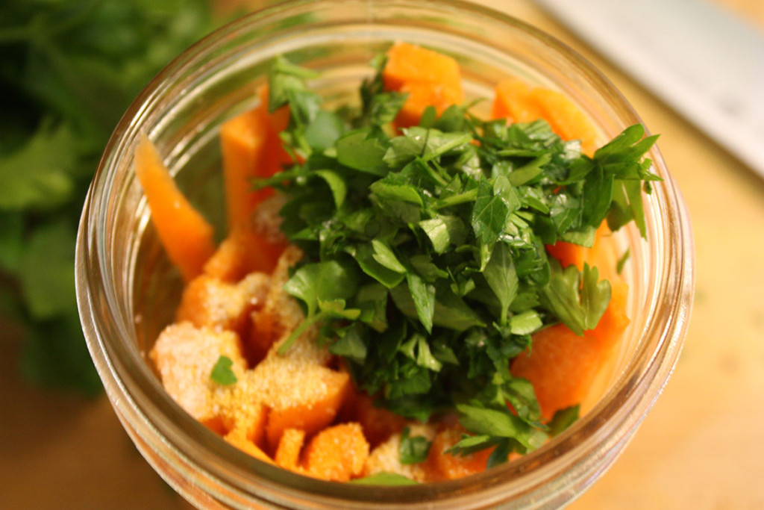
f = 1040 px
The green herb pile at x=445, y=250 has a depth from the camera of 12.5 cm.
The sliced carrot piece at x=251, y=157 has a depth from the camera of 14.8 cm.
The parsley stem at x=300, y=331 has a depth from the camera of 12.9 cm.
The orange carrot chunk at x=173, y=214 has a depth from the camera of 14.6 cm.
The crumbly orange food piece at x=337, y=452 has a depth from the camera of 13.1 cm.
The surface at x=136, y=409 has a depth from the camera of 12.0 cm.
